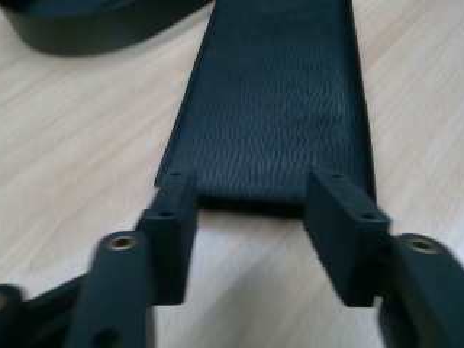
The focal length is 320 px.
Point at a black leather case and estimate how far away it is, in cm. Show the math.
Pixel: (271, 119)
Edges: (181, 106), (366, 106)
Apparent span = 366 − 181 = 185 px
True span ≈ 10.2 cm
Distance = focal length × true span ÷ apparent span = 320 × 10.2 ÷ 185 = 17.6 cm
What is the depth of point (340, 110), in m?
0.168
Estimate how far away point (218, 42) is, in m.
0.211
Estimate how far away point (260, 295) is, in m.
0.126
